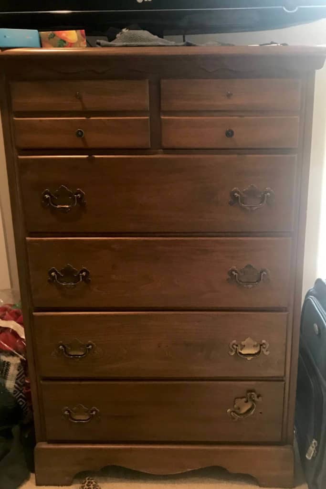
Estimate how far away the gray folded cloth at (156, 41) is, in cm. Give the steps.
Edges: (96, 44), (233, 44)
True size ~ 34.1 cm
Apparent size = 233 - 96 = 137 px
Focal length ~ 450 px
Distance = focal length * true size / apparent size = 450 * 34.1 / 137 = 112.0 cm
